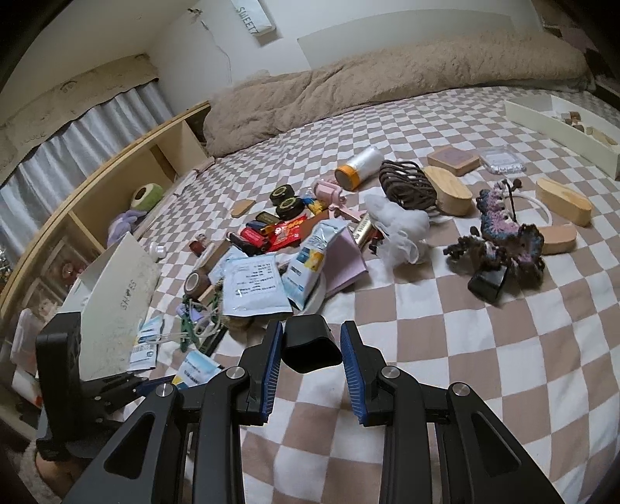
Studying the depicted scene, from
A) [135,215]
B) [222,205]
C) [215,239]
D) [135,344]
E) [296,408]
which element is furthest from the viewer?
[135,215]

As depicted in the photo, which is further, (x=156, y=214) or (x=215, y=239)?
(x=156, y=214)

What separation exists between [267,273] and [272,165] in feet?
1.53

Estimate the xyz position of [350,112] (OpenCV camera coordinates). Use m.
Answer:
(0.140, -0.572, 0.744)

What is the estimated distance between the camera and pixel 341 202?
0.31 meters

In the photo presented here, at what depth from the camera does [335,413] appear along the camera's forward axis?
0.15 meters

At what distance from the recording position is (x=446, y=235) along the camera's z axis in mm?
221

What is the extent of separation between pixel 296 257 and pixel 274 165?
1.517 feet

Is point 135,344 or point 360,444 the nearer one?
point 360,444

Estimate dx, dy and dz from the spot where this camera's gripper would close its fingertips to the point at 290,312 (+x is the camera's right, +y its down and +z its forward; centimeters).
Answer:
(-2.3, 0.9, 10.6)

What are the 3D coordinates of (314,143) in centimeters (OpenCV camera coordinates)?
(0.6, -34.4, 60.5)

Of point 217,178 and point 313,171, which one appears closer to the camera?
point 313,171

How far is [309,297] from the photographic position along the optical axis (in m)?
0.22

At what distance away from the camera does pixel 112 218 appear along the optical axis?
75.4cm

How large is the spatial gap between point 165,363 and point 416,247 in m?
0.33

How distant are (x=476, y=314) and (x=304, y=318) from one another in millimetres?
138

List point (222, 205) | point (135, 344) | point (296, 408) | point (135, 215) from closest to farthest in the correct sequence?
point (296, 408) < point (135, 344) < point (222, 205) < point (135, 215)

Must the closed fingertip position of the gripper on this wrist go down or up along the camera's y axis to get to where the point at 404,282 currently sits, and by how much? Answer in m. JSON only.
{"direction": "up", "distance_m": 0.023}

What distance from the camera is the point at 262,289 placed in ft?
0.81

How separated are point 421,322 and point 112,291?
0.43 m

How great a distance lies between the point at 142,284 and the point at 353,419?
1.399 feet

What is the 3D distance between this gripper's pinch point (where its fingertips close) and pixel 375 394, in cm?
6.3

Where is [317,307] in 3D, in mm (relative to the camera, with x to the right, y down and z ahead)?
(5, 38, 222)

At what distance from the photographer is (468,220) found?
0.22 meters

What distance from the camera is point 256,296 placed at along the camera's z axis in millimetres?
240

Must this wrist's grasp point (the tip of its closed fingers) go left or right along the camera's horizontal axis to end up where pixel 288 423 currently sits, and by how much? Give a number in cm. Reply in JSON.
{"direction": "left", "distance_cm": 2.0}

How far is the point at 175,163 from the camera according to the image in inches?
41.04
